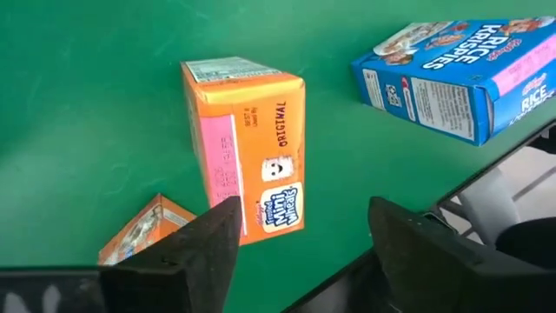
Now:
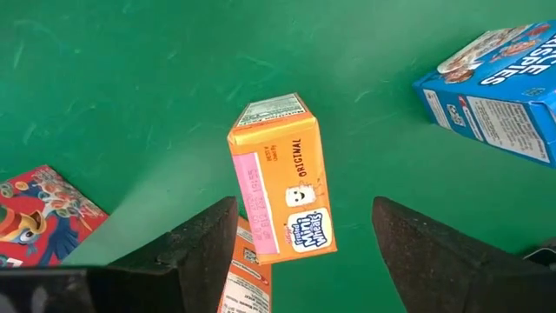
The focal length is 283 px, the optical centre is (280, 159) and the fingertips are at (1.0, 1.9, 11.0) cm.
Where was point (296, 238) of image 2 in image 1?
[268, 217]
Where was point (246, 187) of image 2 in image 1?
[215, 158]
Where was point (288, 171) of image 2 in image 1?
[268, 139]
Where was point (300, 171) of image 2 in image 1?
[280, 140]
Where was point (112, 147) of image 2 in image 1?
out of view
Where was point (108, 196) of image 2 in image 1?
out of view
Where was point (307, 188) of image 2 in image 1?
[286, 160]
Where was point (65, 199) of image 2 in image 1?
out of view
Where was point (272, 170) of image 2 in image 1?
[250, 138]
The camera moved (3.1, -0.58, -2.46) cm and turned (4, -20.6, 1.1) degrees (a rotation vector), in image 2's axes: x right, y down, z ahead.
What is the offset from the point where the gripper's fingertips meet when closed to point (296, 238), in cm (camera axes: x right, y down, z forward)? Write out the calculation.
Match in image 1: (268, 217)
Lens distortion: small
Without the rotation = (268, 217) rotated by (-4, 20.6, -1.1) degrees = (375, 241)
Disparity in x = 375 − 296 = 79 px
Pixels from centre = 375 − 280 = 95 px
Depth = (focal length × move right − pixels from centre × move ahead) ÷ disparity = (283 × 3.1 − 95 × (-2.46)) ÷ 79 = (877.3 − (-233.7)) ÷ 79 = 1111 ÷ 79 = 14.1 cm
Right of the camera = (x − centre x) × depth ÷ focal length = (296 − 280) × 14.1 ÷ 283 = 0.8 cm
Down from the camera = (y − centre y) × depth ÷ focal length = (238 − 159) × 14.1 ÷ 283 = 3.9 cm
From the fingertips = (right, down, depth) − fingertips = (0.8, 3.9, 14.1) − (1.0, 1.9, 11.0) = (-0.2, 2.0, 3.1) cm
If I closed now, would that point be between the fingertips? no
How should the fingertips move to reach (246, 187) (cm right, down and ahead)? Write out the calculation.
Match in image 1: (215, 158)
Lens distortion: small
Without the rotation = (215, 158) rotated by (-4, 20.6, -1.1) degrees = (318, 178)
Disparity in x = 318 − 246 = 72 px
Pixels from centre = 318 − 280 = 38 px
Depth = (focal length × move right − pixels from centre × move ahead) ÷ disparity = (283 × 3.1 − 38 × (-2.46)) ÷ 72 = (877.3 − (-93.48)) ÷ 72 = 970.78 ÷ 72 = 13.5 cm
Right of the camera = (x − centre x) × depth ÷ focal length = (246 − 280) × 13.5 ÷ 283 = -1.6 cm
Down from the camera = (y − centre y) × depth ÷ focal length = (187 − 159) × 13.5 ÷ 283 = 1.3 cm
From the fingertips = (right, down, depth) − fingertips = (-1.6, 1.3, 13.5) − (1.0, 1.9, 11.0) = (-2.6, -0.6, 2.5) cm
If I closed now, would that point be between the fingertips? no
